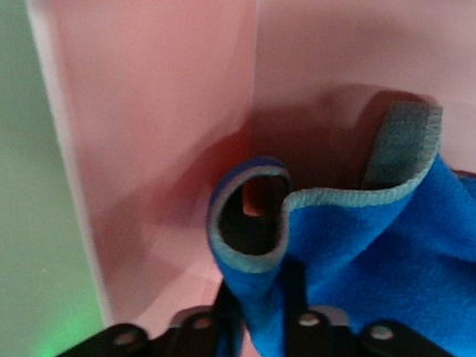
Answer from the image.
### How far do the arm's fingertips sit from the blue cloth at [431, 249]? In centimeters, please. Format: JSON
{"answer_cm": 6.6}

